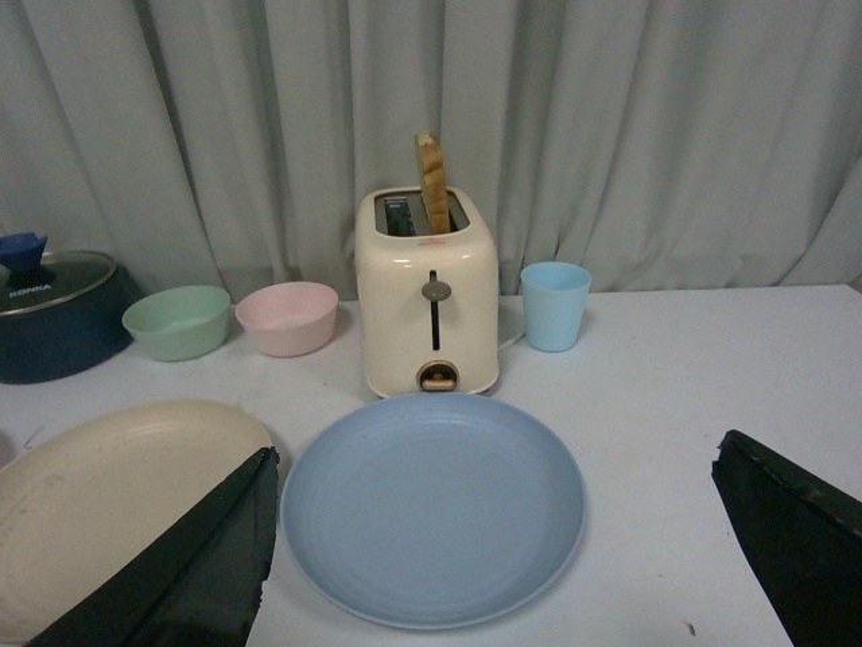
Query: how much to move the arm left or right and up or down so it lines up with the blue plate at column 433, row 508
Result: Left 0.8 cm; down 25.6 cm
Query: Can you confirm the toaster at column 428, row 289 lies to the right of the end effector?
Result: No
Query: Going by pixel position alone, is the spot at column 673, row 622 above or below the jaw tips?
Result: Below
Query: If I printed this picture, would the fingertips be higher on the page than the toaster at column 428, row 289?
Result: No
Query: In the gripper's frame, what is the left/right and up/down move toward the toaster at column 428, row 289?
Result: Left 1.1 cm; down 12.2 cm
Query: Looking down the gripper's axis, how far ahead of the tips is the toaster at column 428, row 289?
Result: ~32.2 cm
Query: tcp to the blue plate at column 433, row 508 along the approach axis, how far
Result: ~21.3 cm
